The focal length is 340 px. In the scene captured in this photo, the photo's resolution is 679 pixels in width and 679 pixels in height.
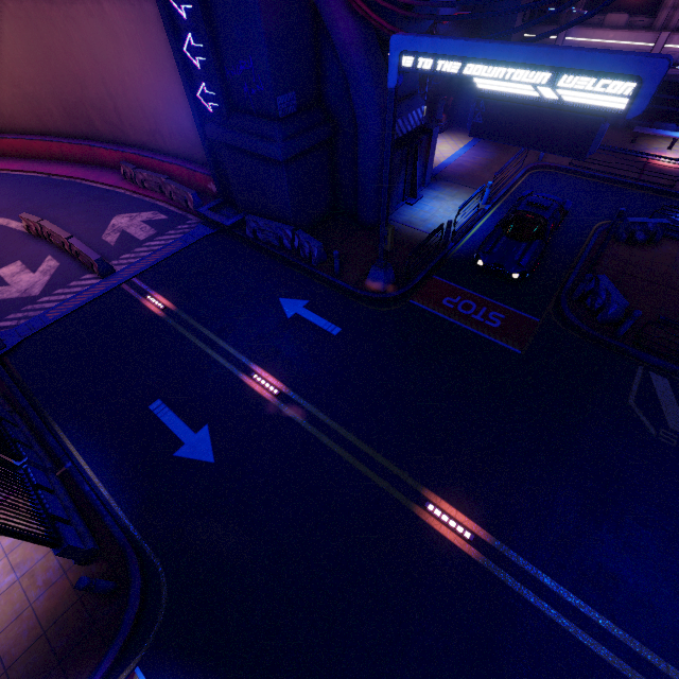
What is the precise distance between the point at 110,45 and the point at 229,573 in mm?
22160

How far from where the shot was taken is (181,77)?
1370cm

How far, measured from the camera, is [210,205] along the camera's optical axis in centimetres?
1712

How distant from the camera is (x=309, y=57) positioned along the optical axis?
12164 millimetres

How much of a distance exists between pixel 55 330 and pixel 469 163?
21.6 metres

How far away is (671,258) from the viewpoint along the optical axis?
1342cm

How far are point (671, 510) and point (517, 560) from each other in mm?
3958

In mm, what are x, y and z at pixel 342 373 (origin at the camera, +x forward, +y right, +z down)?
(10719, 84, 1089)

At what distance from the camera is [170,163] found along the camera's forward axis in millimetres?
18516

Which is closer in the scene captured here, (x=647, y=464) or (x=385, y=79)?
(x=647, y=464)

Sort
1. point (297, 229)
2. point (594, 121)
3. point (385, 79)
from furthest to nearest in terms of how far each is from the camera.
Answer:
point (297, 229) → point (385, 79) → point (594, 121)

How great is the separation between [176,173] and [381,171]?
39.3 feet

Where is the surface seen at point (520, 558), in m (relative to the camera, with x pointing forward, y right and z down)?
(7.41, 3.95, 4.78)

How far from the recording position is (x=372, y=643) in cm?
661

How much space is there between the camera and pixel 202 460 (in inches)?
358

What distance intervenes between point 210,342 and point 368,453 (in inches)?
261

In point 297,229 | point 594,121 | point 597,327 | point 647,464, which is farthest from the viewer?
point 297,229

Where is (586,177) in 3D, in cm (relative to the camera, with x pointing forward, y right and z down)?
(1834, 1333, -874)

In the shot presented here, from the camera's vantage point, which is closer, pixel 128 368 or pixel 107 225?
pixel 128 368

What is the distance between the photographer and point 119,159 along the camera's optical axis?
20406 mm

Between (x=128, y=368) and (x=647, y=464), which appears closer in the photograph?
(x=647, y=464)

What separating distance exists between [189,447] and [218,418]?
1.04 m

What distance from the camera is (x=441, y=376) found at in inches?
414
